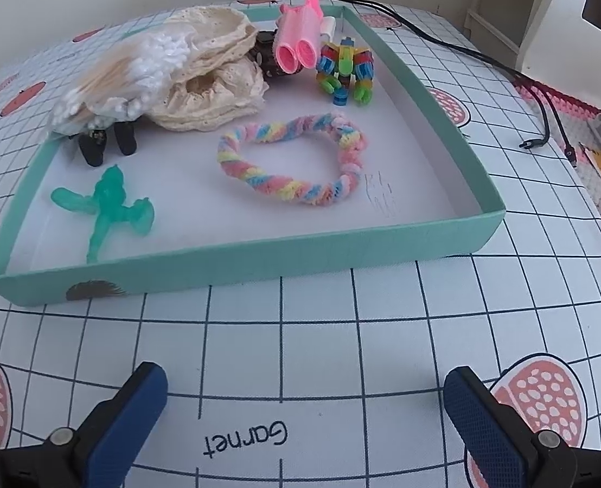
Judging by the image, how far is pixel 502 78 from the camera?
258mm

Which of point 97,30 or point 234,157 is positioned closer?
point 234,157

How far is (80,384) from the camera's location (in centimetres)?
10.3

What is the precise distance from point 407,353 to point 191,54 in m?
0.184

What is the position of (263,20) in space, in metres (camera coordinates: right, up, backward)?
(-0.035, 0.218, -0.271)

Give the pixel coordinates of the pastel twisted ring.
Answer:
[291, 157]

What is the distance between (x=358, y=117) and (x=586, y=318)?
171 mm

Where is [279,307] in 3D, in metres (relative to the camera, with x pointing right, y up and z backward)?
(-0.008, -0.024, -0.124)

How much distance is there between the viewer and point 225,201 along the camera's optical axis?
152mm

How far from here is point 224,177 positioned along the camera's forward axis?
0.528ft

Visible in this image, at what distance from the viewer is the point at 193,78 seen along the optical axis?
17.5cm

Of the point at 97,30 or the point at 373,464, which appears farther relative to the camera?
the point at 97,30

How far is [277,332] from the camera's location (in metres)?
0.119

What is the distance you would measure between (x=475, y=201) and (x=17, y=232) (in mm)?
234

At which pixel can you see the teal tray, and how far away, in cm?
(242, 260), 11.4 cm

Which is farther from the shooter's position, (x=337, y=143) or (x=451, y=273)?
(x=337, y=143)

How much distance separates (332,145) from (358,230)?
8.2 cm

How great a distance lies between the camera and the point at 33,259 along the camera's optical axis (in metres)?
0.134

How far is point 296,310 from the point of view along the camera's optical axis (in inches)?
4.87
